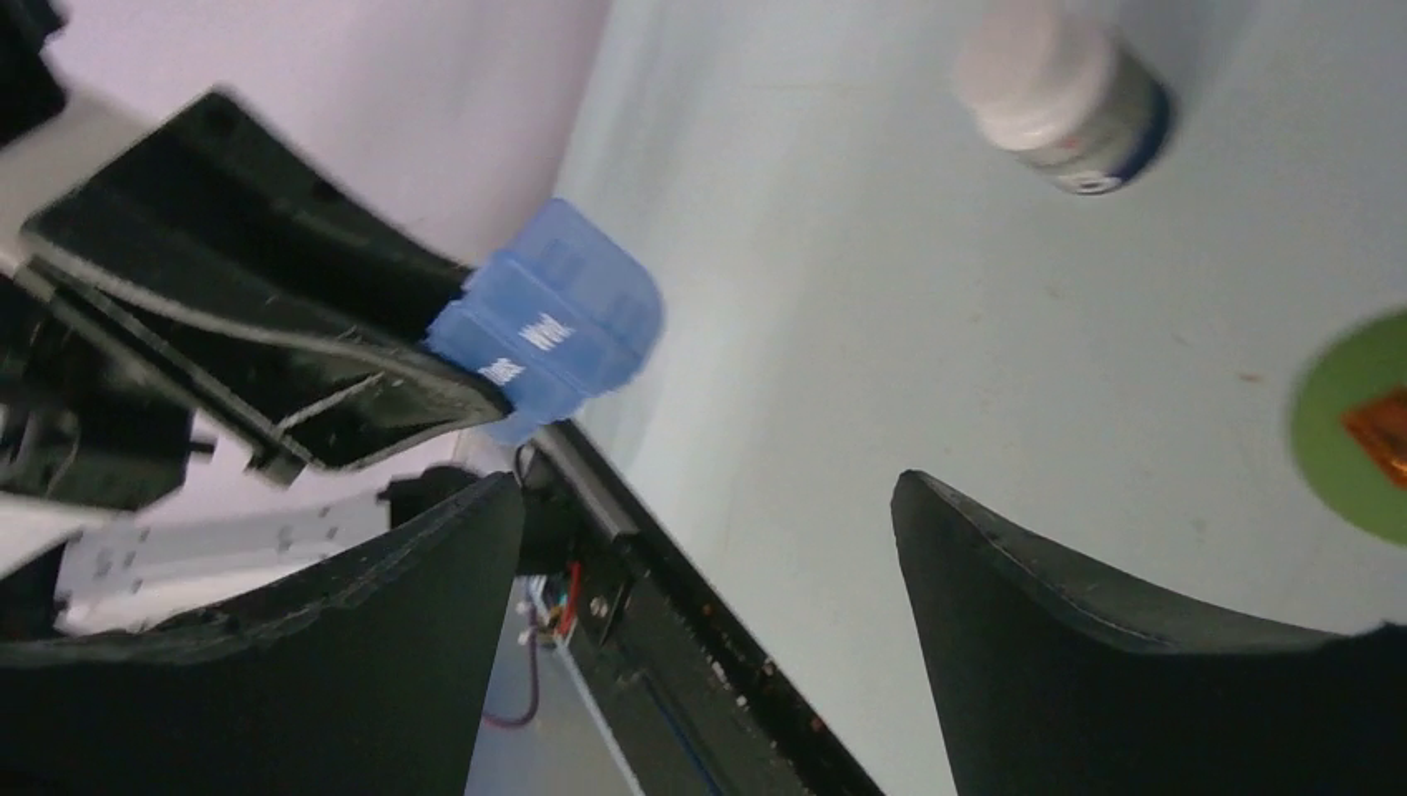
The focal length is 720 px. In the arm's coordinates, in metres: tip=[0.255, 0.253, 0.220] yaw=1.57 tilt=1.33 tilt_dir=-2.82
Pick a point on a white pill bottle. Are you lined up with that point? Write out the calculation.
White pill bottle: at (1062, 95)
Going straight down, the gripper lands at: (1125, 540)
Gap right in the picture ≈ 0.035 m (measured parallel to the ground, though from here the point appears left of the landing spot)
Gap up in the picture ≈ 0.139 m
Picture right, in the arm's axes = (cos(yaw), sin(yaw)) = (cos(1.57), sin(1.57)) = (0.001, 1.000)
Picture up, in the arm's axes = (-sin(yaw), cos(yaw)) = (-1.000, 0.001)
Move = gap right · picture right + gap up · picture up = 0.035 · (0.001, 1.000) + 0.139 · (-1.000, 0.001) = (-0.139, 0.035) m
Goal = tip + move = (0.255, 0.253) + (-0.139, 0.035) = (0.116, 0.288) m
Length of the move = √((-0.139)² + 0.035²) = 0.143 m
Lined up (within 0.02 m)? 0.143 ≥ 0.02, so no
